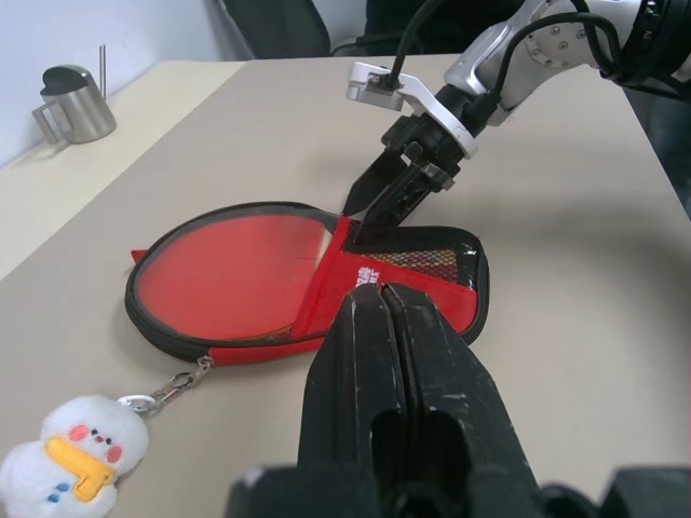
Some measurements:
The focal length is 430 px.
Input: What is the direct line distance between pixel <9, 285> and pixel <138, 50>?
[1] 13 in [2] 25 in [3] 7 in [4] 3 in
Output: 2
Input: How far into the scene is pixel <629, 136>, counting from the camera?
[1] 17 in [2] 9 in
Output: 1
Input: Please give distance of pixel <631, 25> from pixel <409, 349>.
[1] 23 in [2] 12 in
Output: 2
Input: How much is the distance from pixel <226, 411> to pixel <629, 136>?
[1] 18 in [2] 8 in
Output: 1
